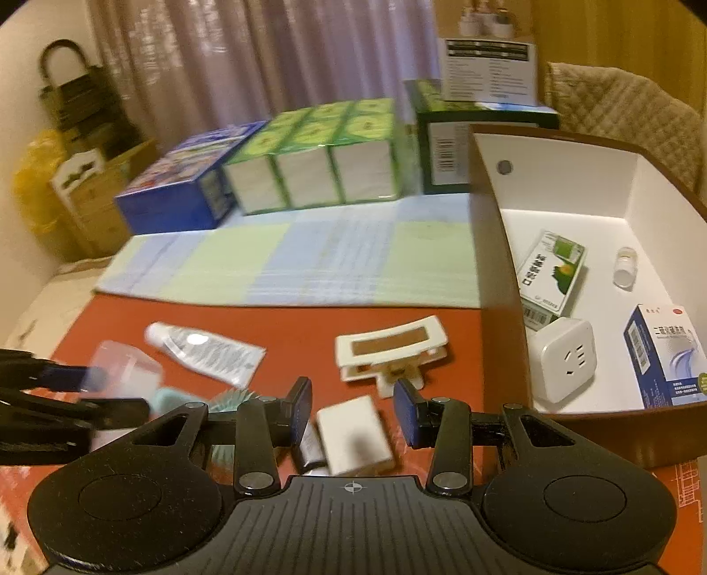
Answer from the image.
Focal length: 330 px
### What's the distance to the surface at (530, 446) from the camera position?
6.3 cm

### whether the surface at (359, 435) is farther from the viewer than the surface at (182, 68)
nope

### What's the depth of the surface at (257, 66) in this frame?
114.2 cm

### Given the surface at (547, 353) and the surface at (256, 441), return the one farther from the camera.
the surface at (547, 353)

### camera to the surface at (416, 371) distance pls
24.7 cm

